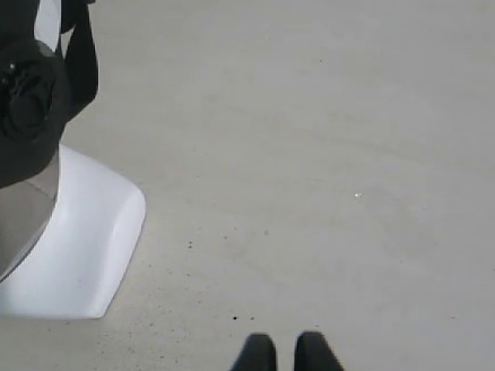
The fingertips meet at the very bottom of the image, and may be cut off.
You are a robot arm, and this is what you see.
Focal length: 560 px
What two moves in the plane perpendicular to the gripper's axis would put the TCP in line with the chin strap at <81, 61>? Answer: 10.2 cm left; 4.9 cm up.
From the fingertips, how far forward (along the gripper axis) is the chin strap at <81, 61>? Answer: 19.2 cm.
